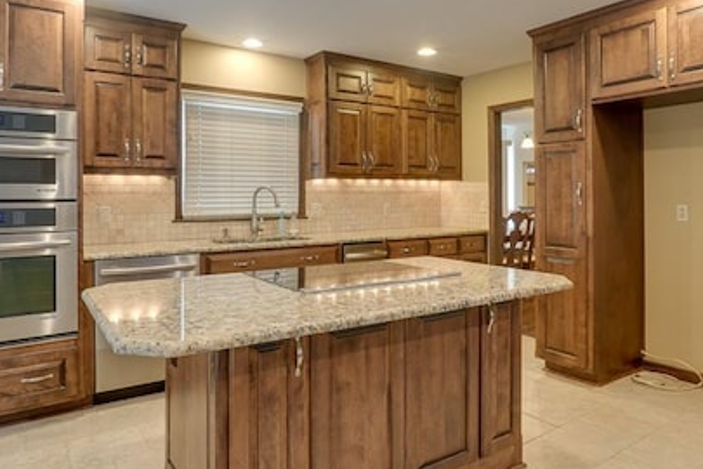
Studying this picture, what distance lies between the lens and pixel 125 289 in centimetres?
216

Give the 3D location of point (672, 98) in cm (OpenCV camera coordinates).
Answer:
(213, -91, 336)

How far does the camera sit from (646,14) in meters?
3.09

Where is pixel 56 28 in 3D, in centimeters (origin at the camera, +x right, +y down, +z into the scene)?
(-172, -121, 308)

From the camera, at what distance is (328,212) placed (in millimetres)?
5011

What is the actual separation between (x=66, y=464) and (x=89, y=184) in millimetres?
1939

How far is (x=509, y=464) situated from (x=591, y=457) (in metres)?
0.48

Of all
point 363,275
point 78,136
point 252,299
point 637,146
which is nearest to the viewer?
point 252,299

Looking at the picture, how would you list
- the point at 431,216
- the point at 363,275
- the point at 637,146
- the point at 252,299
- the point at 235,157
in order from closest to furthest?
1. the point at 252,299
2. the point at 363,275
3. the point at 637,146
4. the point at 235,157
5. the point at 431,216

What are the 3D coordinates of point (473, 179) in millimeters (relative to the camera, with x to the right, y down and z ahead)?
(1262, -577, 5384)

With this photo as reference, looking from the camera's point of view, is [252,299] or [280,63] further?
[280,63]

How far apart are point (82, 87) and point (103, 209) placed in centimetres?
100

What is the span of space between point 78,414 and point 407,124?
350 cm

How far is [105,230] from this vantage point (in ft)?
12.9

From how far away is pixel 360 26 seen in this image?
151 inches

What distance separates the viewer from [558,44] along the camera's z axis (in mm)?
3628

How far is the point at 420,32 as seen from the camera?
3.94 m

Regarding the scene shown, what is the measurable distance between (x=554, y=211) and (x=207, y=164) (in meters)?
2.75

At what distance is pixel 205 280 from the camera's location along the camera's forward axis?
7.77 feet

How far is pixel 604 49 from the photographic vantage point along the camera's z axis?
3.34 meters

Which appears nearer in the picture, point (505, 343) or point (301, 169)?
point (505, 343)

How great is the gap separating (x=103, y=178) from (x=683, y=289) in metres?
4.23

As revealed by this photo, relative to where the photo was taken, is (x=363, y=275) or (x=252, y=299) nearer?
(x=252, y=299)
